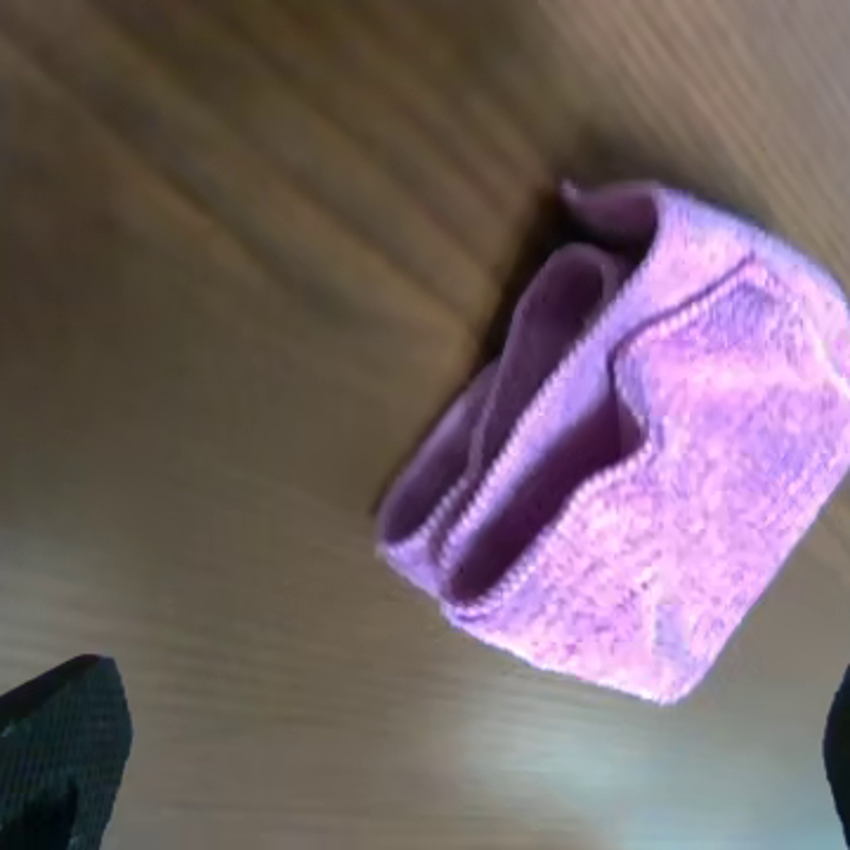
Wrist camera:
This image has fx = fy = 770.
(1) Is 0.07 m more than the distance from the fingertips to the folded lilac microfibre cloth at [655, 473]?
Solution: No.
